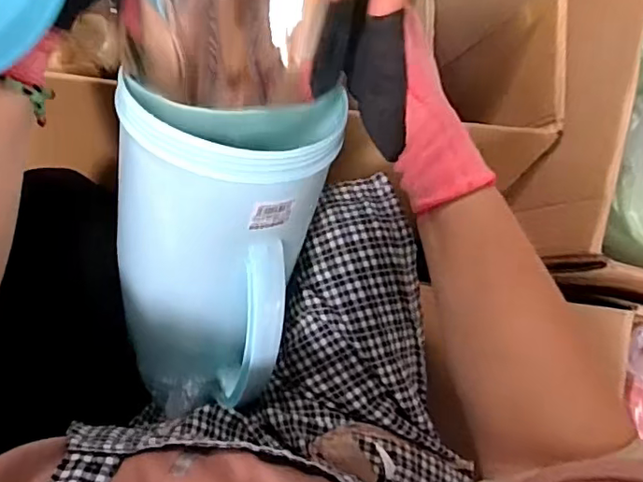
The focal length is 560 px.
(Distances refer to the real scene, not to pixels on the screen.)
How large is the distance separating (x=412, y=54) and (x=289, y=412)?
0.275 metres

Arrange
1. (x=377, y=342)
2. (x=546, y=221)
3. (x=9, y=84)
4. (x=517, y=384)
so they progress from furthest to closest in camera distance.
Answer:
(x=546, y=221) > (x=377, y=342) > (x=517, y=384) > (x=9, y=84)

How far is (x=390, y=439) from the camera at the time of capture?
1.433ft

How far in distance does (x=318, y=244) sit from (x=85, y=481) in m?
0.258

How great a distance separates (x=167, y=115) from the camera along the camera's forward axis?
316 mm

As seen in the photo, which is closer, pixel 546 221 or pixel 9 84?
pixel 9 84

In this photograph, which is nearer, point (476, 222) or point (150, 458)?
point (150, 458)

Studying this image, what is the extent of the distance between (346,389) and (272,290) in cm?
11.5

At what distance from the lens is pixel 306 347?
17.65 inches

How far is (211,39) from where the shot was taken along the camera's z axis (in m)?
0.296

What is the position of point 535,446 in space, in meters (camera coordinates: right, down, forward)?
(0.113, 0.112, 0.334)

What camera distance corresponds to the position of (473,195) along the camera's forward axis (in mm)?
345

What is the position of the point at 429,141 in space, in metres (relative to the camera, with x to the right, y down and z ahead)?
(0.059, -0.057, 0.334)

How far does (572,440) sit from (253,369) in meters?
0.193

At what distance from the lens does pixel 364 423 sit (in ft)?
1.433

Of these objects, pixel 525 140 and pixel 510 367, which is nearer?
pixel 510 367

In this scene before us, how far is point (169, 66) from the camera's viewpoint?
30.0cm

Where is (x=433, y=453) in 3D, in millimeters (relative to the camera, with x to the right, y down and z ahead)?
(81, 162, 453)

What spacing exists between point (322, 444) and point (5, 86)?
1.085 feet

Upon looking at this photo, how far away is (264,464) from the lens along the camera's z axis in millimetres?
309

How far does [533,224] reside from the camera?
610 millimetres

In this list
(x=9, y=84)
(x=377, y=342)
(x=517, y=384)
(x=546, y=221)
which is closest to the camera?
(x=9, y=84)

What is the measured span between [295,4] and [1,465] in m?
0.274
